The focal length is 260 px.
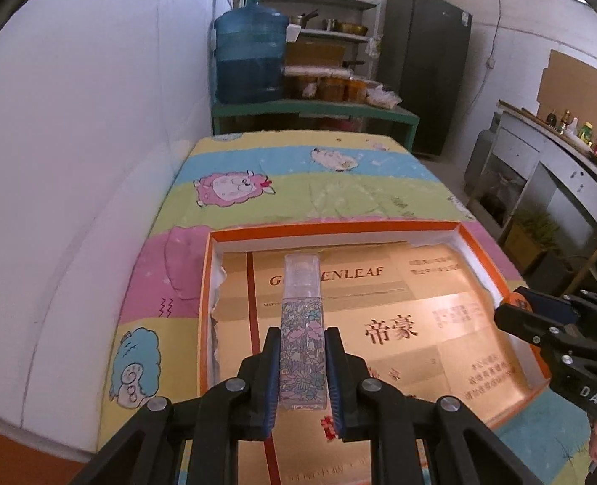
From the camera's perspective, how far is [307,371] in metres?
0.099

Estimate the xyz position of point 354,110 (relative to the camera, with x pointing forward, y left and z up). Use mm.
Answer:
(878, -209, 507)

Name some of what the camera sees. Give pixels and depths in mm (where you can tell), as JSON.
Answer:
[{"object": "slim flower-patterned spray bottle", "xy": [301, 345], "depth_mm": 106}, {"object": "orange-rimmed shallow box", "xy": [333, 228], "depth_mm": 264}, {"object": "blue water jug", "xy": [249, 54]}, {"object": "green bench", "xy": [314, 106], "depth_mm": 855}, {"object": "counter", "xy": [569, 160]}, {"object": "pastel sheep-print cloth", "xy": [308, 176], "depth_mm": 406}]

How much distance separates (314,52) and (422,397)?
1116mm

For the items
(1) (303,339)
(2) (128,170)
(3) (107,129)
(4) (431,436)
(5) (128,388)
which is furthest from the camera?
(2) (128,170)

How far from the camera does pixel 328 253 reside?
0.886 ft

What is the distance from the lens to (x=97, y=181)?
187 millimetres

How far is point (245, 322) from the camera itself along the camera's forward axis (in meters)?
0.202

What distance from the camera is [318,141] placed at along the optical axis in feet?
1.782

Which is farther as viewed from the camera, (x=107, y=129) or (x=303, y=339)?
(x=107, y=129)

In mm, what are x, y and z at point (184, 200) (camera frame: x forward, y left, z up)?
(346, 165, 63)

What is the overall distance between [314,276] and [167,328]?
148 mm

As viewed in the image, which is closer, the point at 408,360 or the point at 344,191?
the point at 408,360

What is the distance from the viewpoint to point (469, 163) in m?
1.505

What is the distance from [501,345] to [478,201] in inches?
58.21

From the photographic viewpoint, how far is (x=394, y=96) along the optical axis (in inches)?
35.84

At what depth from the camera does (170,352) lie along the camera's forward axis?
0.584 ft

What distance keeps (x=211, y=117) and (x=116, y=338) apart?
0.842 meters
